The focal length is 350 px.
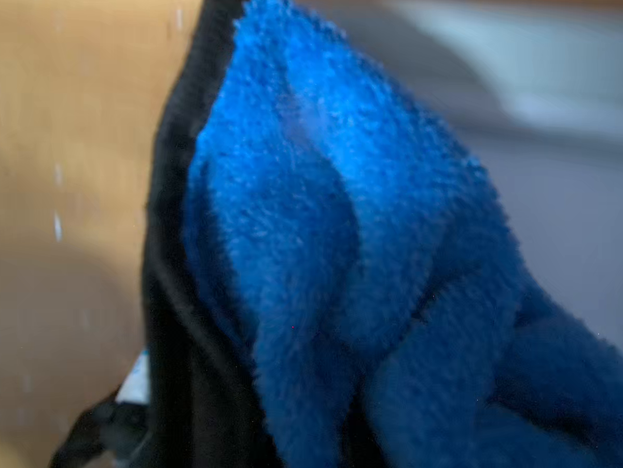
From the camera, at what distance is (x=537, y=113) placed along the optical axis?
0.089 meters

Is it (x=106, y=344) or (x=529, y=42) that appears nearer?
(x=529, y=42)

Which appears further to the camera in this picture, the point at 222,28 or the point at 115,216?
the point at 115,216

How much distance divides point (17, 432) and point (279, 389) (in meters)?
0.171

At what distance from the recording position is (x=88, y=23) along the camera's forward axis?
0.126 meters

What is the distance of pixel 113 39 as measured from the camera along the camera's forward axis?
0.124 m

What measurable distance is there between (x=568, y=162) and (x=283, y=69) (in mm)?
74

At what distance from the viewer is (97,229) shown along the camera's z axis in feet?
0.445

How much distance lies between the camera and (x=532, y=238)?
94 mm

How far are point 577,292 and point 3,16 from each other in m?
0.229

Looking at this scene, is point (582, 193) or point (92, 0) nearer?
point (582, 193)

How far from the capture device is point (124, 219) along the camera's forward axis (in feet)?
0.431

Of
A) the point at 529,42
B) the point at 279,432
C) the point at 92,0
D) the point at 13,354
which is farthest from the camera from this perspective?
the point at 13,354

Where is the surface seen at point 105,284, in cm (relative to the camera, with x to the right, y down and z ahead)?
(-8.2, 1.8, 13.7)

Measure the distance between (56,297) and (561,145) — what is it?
185mm

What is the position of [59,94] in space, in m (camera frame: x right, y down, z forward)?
(-0.103, -0.053, 0.134)

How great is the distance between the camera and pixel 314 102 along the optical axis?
71 mm

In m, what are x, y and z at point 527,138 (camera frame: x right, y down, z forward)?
(0.055, -0.023, 0.090)

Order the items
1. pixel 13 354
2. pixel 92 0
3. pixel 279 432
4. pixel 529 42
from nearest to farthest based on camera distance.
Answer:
pixel 279 432 → pixel 529 42 → pixel 92 0 → pixel 13 354

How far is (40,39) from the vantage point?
134 millimetres

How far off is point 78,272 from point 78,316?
1.7 cm

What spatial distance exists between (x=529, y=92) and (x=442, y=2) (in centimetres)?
3.2

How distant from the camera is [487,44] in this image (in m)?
0.090
